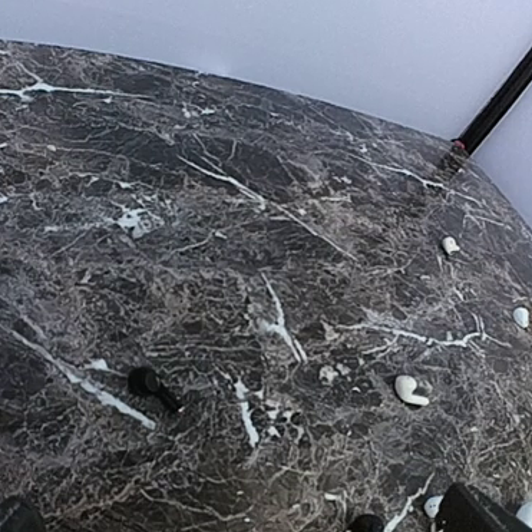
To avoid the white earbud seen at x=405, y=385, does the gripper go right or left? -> left
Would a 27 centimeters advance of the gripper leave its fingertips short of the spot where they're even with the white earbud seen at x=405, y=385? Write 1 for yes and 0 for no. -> 0
